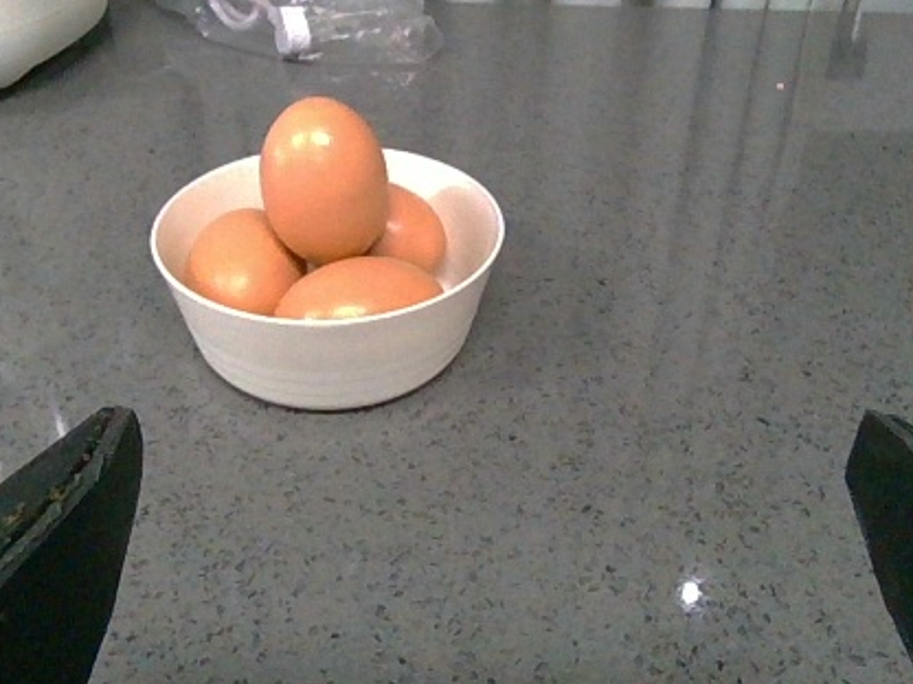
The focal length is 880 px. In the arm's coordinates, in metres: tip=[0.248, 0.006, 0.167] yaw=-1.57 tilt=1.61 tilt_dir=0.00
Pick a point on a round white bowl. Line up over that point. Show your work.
Round white bowl: pixel (356, 362)
Spot straight below the gripper: below the picture
Offset right in the picture ≈ -0.027 m
Offset up in the picture ≈ 0.139 m
Picture right, in the arm's axes = (cos(yaw), sin(yaw)) = (cos(-1.57), sin(-1.57)) = (0.001, -1.000)
Picture up, in the arm's axes = (-sin(yaw), cos(yaw)) = (1.000, 0.001)
Move = offset right · picture right + offset up · picture up = -0.027 · (0.001, -1.000) + 0.139 · (1.000, 0.001) = (0.139, 0.027) m
Goal = tip + move = (0.248, 0.006) + (0.139, 0.027) = (0.387, 0.033) m
Distance to move = √(0.139² + 0.027²) = 0.142 m
Lined up before the move (within 0.02 m)? 0.142 ≥ 0.02, so no
